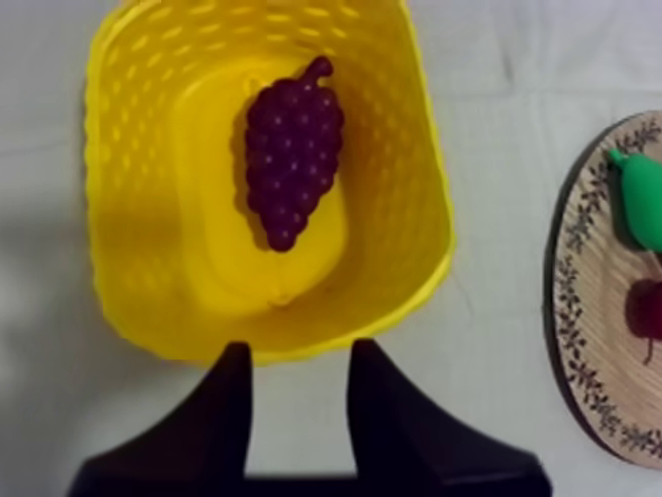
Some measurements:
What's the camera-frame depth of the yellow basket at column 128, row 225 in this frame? Estimated at 29.3 cm.
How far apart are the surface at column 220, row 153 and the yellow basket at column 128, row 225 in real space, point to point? Just about 10.3 cm.
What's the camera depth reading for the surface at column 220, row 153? Roughly 37.0 cm from the viewpoint.
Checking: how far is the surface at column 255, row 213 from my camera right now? The surface at column 255, row 213 sits about 36.7 cm away.
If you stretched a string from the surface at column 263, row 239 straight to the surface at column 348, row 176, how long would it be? Looks like 7.7 cm.
